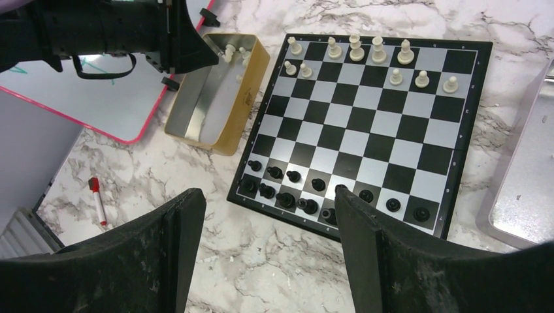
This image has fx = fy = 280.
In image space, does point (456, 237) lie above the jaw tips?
no

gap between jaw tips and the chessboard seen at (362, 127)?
25.5 cm

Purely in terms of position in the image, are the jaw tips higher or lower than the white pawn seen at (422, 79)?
lower

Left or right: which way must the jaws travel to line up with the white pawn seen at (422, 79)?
right

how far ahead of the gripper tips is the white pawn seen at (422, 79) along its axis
21.5 cm

